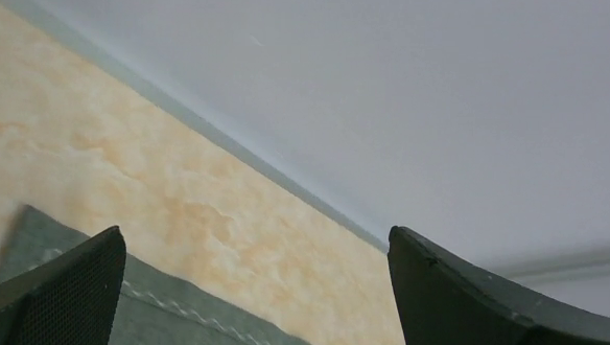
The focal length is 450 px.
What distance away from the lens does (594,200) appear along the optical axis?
2.129 feet

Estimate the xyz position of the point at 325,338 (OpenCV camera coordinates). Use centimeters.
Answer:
(2.1, 18.1, 49.5)

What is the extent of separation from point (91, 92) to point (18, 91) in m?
0.06

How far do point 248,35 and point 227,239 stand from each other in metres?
0.18

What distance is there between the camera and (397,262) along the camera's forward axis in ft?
0.47

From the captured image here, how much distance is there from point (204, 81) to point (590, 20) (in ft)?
1.02

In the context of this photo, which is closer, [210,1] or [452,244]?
[210,1]

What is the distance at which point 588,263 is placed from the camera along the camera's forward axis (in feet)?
2.77

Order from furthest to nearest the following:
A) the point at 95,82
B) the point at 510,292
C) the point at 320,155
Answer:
1. the point at 320,155
2. the point at 95,82
3. the point at 510,292

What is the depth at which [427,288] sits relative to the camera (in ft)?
0.38

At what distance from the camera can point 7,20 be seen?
277 millimetres

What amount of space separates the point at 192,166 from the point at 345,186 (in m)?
0.25

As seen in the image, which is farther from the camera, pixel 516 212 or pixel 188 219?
pixel 516 212

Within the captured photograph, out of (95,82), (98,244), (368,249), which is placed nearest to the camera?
(98,244)

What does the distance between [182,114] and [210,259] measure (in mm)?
133

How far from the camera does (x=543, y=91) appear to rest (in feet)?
1.44

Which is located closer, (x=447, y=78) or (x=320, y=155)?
(x=447, y=78)

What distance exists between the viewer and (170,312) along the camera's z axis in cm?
32.3

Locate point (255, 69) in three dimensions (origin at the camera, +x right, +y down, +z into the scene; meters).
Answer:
(-0.044, -0.089, 0.392)

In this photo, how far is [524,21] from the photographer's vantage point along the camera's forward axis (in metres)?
0.36

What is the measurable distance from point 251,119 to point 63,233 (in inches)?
9.03

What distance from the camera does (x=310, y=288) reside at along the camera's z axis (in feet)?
1.63

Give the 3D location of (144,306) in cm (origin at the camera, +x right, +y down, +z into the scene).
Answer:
(-11.3, 9.4, 30.5)
